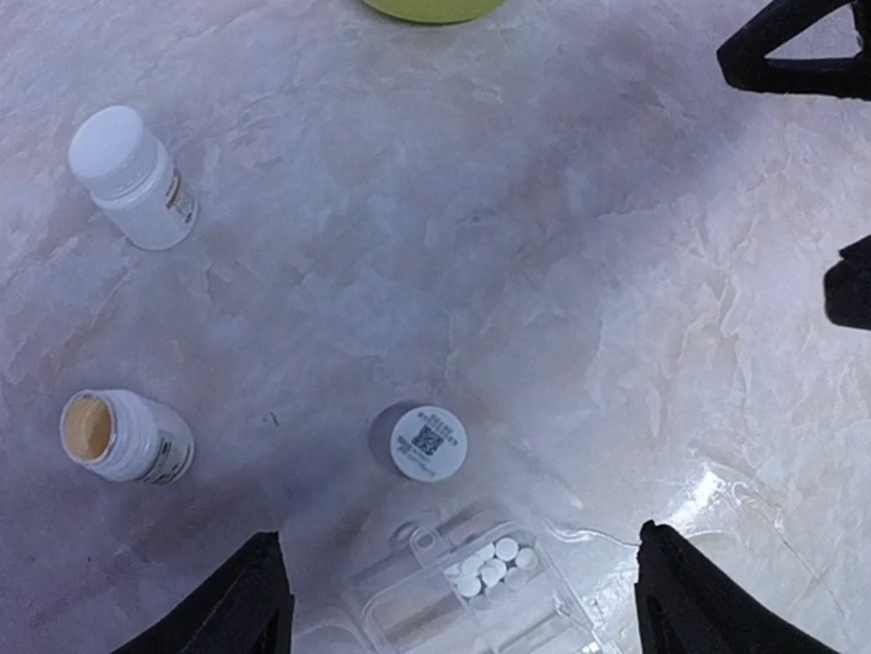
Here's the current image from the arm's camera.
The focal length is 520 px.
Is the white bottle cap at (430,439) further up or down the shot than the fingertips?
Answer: Up.
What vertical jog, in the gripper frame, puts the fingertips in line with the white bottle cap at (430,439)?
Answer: 27 millimeters down.
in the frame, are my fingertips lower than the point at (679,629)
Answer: No.
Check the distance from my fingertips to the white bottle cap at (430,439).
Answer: 73 millimeters.
